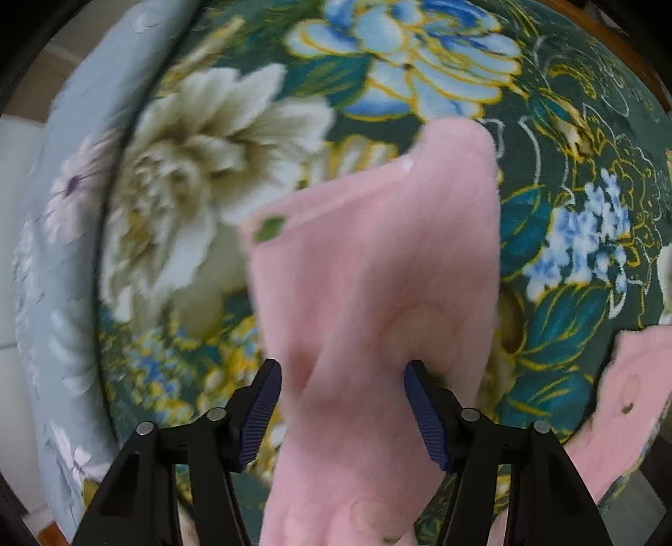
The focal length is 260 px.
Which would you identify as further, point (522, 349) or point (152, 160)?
point (152, 160)

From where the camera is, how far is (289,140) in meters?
0.169

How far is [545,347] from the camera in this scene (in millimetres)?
143

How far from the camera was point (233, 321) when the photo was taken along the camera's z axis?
19.5 centimetres

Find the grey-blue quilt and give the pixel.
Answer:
[46,252]

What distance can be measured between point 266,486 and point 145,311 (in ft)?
0.747

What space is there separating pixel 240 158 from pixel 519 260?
0.223m

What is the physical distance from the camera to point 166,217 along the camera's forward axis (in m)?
0.203

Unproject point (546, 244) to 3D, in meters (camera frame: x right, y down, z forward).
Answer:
(0.143, -0.036, 0.136)

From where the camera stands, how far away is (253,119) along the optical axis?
0.568 ft

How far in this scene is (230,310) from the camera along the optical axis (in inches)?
7.67

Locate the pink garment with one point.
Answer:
(378, 273)

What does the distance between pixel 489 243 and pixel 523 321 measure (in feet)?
0.220

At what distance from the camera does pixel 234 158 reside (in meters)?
0.181

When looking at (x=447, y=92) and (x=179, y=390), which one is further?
(x=179, y=390)

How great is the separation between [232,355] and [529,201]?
0.256 metres

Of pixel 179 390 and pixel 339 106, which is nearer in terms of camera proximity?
pixel 339 106

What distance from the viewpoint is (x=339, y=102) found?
157 mm

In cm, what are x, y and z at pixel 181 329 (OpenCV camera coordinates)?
(-15.0, 3.1, 21.1)
